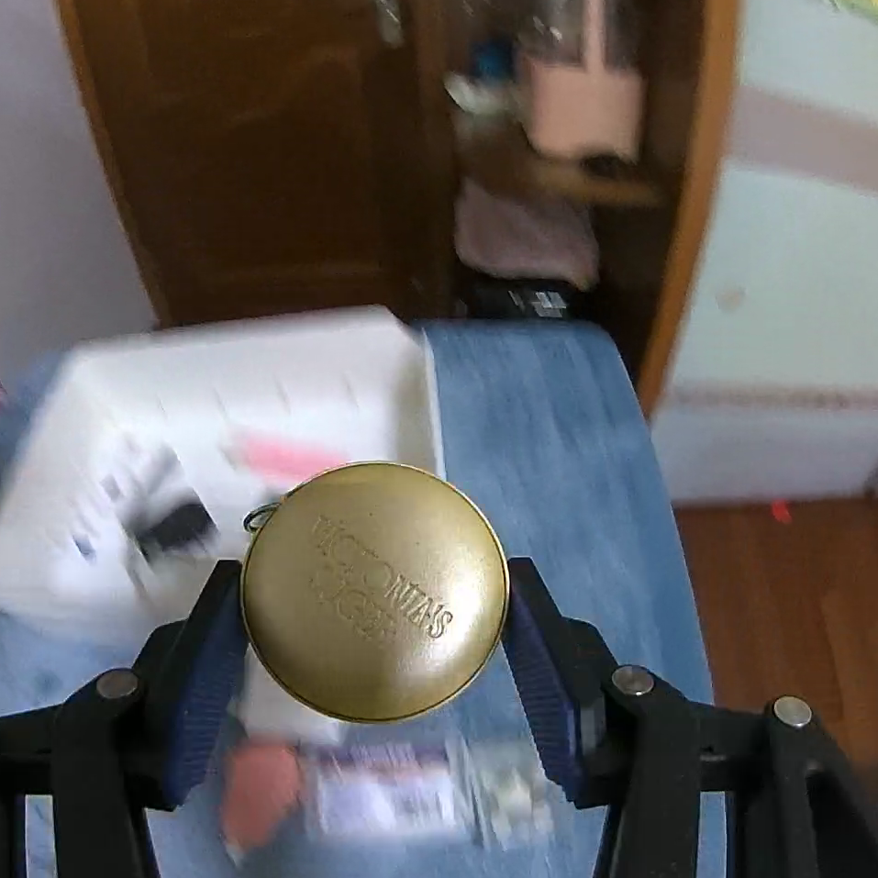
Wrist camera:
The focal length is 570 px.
- Which is the far one, the pink packet at (259, 783) or the table at (552, 420)? Tell me briefly.
- The table is more distant.
- How far should the jaws open to grab the gold round tin at (375, 592)? Tell me briefly.
- Looks like 5.1 cm.
- distance from camera to the gold round tin at (375, 592)? Tell me briefly.
- Maybe 10.1 cm.
